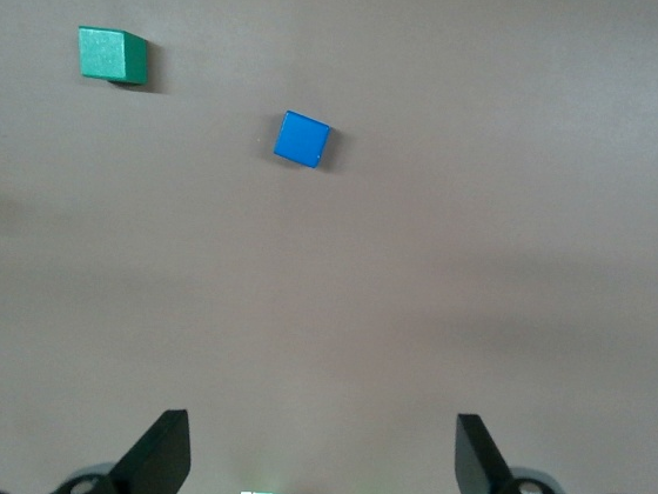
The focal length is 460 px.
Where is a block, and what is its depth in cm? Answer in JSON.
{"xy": [113, 53], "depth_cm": 47.7}
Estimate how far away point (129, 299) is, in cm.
60.5
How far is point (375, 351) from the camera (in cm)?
62.4
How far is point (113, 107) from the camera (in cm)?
53.8
